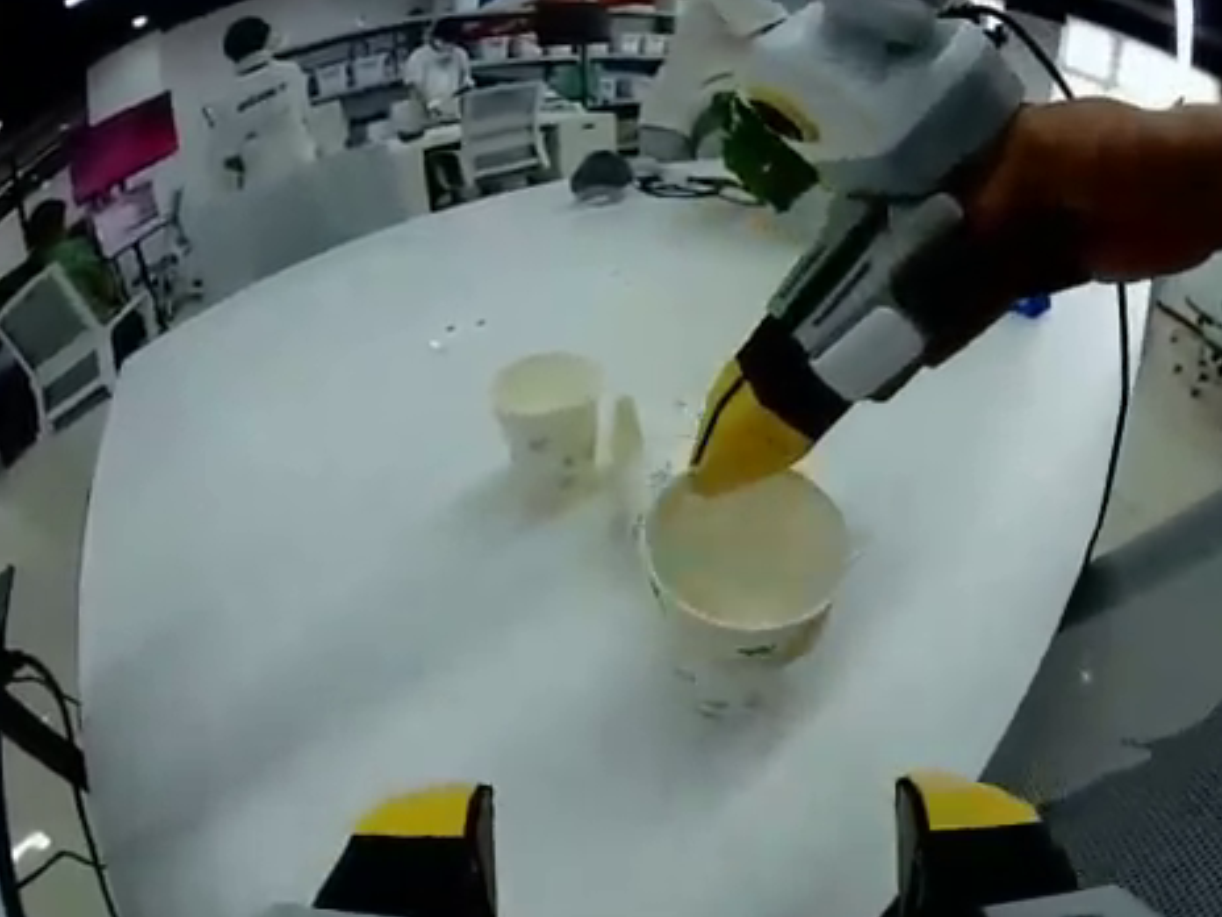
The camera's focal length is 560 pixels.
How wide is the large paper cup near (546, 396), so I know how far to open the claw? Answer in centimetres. roughly 6 centimetres
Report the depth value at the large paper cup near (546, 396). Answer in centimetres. roughly 31 centimetres
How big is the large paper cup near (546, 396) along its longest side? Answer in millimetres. roughly 94 millimetres
